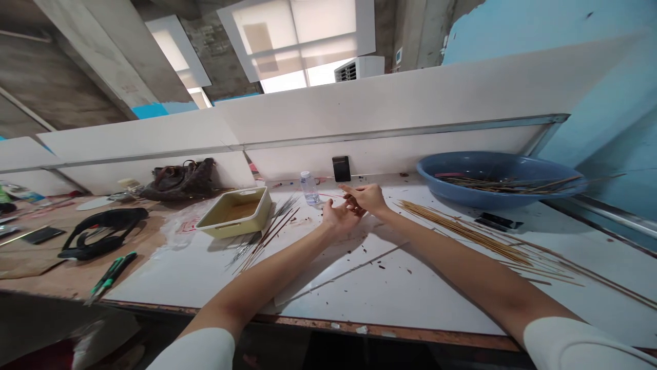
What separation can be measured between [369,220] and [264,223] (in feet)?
1.19

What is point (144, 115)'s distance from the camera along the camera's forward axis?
6.490 feet

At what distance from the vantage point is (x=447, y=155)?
25.50 inches

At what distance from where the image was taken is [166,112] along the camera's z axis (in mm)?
2030

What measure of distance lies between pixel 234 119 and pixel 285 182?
0.45m

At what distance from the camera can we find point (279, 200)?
0.73 meters

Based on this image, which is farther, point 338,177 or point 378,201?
point 338,177

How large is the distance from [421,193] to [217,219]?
813 millimetres

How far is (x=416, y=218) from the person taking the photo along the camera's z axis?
1.629ft

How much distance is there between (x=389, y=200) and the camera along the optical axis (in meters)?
0.61

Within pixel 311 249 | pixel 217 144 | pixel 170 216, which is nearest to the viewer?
pixel 311 249

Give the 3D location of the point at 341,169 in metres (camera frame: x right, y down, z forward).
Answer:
(0.081, -0.101, 0.765)

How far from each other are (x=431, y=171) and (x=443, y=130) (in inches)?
8.10

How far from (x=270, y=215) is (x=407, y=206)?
20.32 inches

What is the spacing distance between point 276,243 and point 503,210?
0.73 metres

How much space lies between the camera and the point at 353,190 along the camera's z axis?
16.34 inches

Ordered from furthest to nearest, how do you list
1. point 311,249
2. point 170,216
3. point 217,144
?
point 217,144 → point 170,216 → point 311,249

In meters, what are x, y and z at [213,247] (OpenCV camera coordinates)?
(-0.358, 0.267, 0.511)

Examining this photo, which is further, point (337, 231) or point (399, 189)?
point (399, 189)

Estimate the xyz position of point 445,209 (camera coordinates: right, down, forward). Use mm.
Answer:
(401, 110, 529)

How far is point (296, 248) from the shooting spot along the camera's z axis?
0.35 metres

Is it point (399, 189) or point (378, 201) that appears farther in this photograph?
point (399, 189)

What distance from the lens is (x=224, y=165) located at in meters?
0.89
